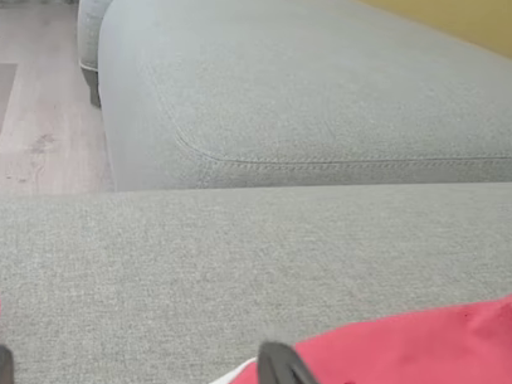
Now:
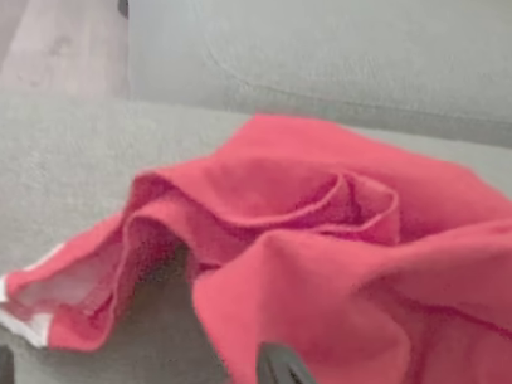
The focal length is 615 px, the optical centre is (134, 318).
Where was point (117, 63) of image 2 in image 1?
[97, 151]
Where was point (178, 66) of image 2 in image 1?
[153, 151]
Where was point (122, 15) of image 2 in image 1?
[96, 108]
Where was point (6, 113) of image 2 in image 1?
[6, 222]
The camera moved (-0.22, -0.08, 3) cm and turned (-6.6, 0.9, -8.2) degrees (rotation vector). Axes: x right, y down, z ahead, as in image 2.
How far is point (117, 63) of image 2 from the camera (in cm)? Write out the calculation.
Match in image 1: (97, 151)
Lens distortion: small
Without the rotation = (97, 151) rotated by (6.6, -0.9, 8.2) degrees = (116, 68)
Disparity in y = 68 - 63 = 5 px, too small to triangulate
Depth ~ 142.5 cm
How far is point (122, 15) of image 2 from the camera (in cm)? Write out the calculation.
Match in image 1: (96, 108)
Lens distortion: small
Without the rotation = (96, 108) rotated by (6.6, -0.9, 8.2) degrees = (121, 21)
Disparity in y = 21 - 15 = 6 px, too small to triangulate
Depth ~ 168.4 cm
